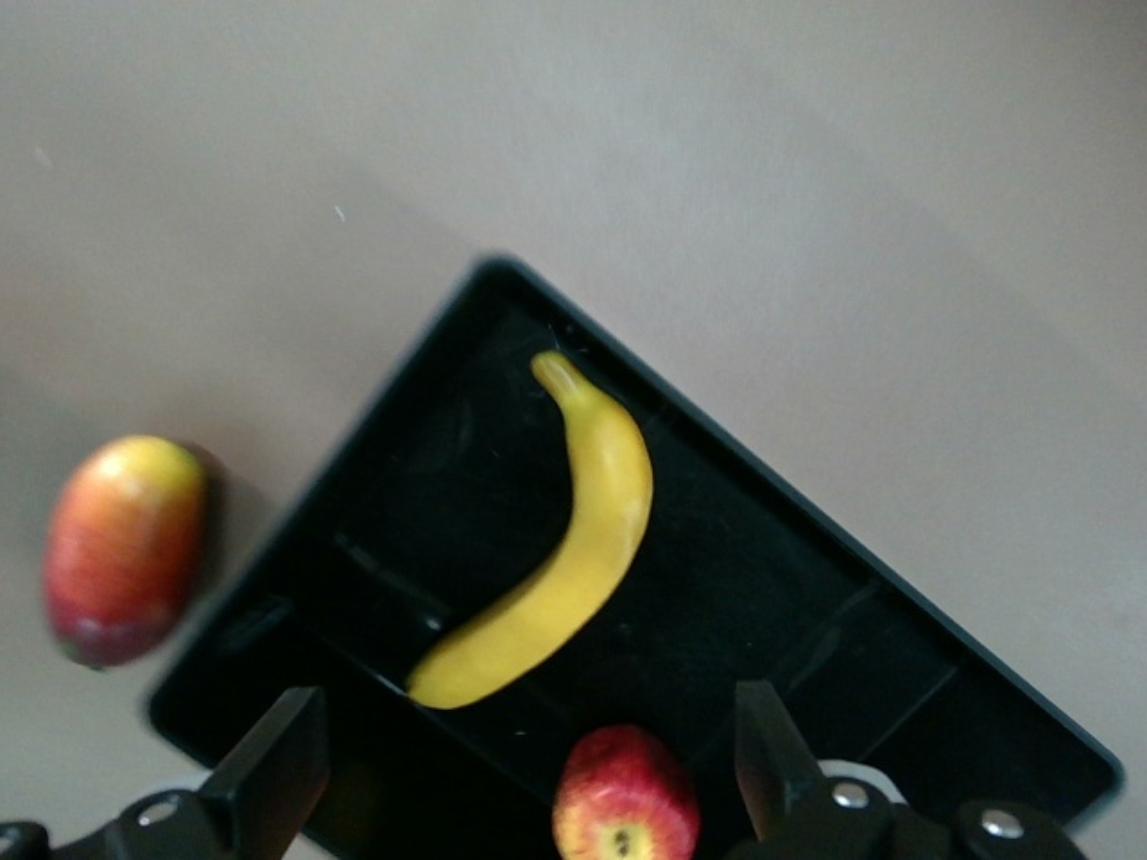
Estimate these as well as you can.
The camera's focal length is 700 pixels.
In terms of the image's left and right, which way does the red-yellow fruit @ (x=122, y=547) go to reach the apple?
right
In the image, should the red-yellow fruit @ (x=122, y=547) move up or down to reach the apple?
down
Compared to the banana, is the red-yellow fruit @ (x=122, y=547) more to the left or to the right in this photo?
left
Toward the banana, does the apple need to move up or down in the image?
up
